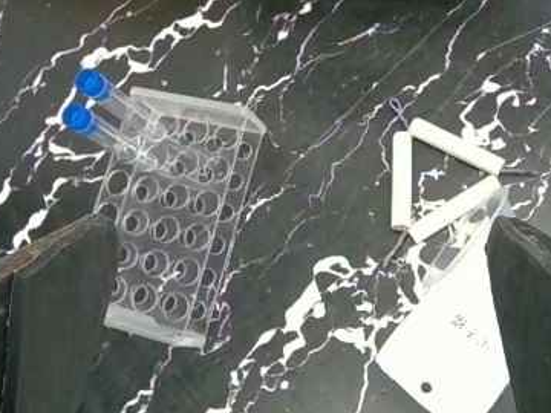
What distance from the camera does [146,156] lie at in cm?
40.5

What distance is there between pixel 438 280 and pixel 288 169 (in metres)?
0.11

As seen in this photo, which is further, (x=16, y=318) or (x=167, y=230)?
(x=167, y=230)

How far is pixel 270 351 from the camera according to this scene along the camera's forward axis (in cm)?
37.1

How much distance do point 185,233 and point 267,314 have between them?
0.07 metres

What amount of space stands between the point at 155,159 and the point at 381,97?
0.14 meters

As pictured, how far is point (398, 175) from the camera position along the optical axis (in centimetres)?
35.6

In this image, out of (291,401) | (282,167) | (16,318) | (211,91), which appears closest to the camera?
(16,318)

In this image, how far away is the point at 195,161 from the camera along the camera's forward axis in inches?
15.72

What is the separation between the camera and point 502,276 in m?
0.13

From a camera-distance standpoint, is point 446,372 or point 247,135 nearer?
point 446,372

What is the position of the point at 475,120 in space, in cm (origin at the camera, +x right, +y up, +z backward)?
(11.2, 4.8, -36.0)

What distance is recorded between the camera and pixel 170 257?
0.39 meters

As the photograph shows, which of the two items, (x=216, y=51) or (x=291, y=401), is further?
(x=216, y=51)

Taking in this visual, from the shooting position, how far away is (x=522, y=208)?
343 mm

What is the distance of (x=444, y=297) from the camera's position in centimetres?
34.2

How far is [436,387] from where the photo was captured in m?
0.34

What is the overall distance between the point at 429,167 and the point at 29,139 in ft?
0.86

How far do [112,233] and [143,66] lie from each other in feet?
0.99

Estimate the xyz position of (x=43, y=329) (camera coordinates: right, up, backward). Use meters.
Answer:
(-0.038, -0.020, -0.116)

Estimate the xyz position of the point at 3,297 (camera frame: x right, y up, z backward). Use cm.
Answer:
(-4.0, -1.3, -10.3)

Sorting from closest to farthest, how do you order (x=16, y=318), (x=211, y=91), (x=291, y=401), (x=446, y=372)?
(x=16, y=318)
(x=446, y=372)
(x=291, y=401)
(x=211, y=91)

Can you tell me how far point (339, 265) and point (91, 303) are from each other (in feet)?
0.79
